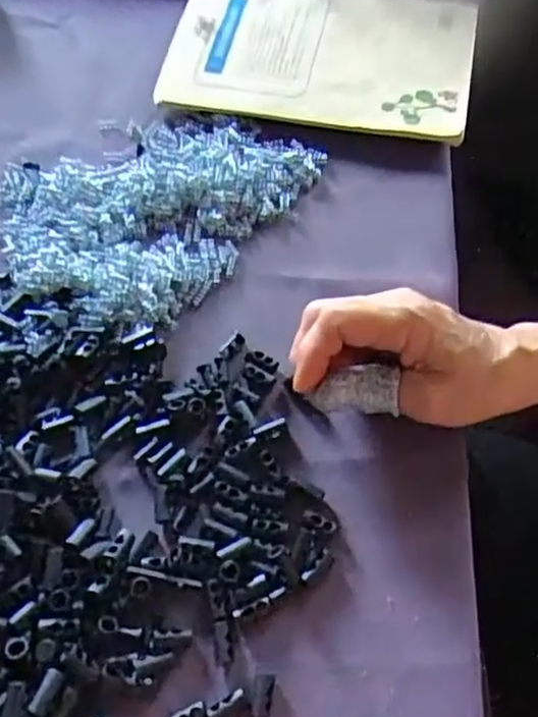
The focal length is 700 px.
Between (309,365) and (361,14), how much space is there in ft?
0.995

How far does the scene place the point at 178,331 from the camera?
0.405 meters

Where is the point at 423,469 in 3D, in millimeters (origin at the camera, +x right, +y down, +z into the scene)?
(79, 57, 356)

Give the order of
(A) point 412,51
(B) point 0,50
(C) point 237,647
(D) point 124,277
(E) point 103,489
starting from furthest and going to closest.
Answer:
(B) point 0,50
(A) point 412,51
(D) point 124,277
(E) point 103,489
(C) point 237,647

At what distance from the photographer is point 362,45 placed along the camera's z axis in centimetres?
48.1

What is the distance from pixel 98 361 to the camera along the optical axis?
39.1cm

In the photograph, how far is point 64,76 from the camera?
1.685ft

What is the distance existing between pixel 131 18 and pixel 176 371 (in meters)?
0.306

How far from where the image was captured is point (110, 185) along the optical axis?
44.8cm

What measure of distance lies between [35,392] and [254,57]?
0.276 meters

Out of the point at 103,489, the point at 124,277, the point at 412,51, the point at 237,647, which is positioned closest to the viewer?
the point at 237,647

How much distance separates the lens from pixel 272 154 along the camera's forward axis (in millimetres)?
454

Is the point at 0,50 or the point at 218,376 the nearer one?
the point at 218,376

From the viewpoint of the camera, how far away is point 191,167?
449 mm

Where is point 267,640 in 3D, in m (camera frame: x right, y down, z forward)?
(0.000, 0.131, 0.328)

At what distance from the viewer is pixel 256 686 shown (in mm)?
316

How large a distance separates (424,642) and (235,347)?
0.180 meters

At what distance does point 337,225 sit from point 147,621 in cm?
25.0

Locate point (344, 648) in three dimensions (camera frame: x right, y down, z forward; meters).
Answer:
(0.036, 0.135, 0.327)

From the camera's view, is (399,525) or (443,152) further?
(443,152)

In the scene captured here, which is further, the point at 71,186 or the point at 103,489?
the point at 71,186

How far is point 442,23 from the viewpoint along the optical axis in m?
0.494

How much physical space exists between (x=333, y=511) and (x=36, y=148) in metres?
0.314
